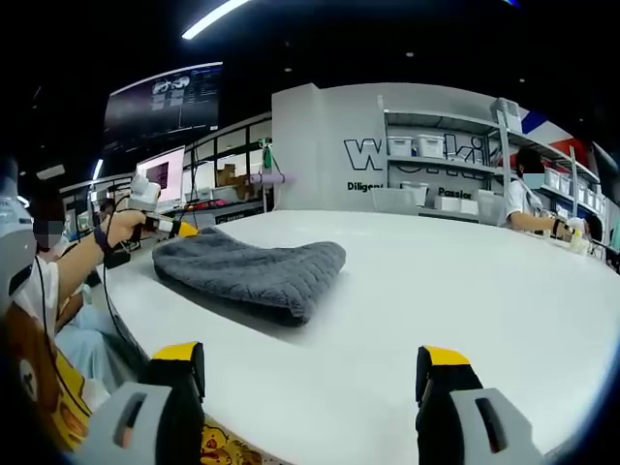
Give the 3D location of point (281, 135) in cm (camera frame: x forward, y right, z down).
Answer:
(264.2, -44.2, -164.6)

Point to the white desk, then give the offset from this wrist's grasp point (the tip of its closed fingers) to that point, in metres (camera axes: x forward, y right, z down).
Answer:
[465,291], offset (0.103, 0.212, 0.008)

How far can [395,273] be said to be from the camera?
310mm

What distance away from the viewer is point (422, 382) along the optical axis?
7.0 centimetres

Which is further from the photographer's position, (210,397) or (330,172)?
(330,172)

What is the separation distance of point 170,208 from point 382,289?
27.96 inches

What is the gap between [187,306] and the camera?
0.226 meters

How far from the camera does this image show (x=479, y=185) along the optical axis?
5.887ft

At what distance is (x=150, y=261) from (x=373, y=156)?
99.34 inches

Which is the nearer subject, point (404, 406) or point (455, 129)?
point (404, 406)

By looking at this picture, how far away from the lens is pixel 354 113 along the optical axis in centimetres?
225.1

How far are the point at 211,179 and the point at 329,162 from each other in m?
2.733

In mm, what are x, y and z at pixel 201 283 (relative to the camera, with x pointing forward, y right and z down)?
(241, -146, 47)

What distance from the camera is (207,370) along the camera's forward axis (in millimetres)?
135

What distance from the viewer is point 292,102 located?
2.436m

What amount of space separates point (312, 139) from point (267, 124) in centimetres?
117.1

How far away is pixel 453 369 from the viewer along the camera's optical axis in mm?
62

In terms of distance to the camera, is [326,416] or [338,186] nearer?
[326,416]
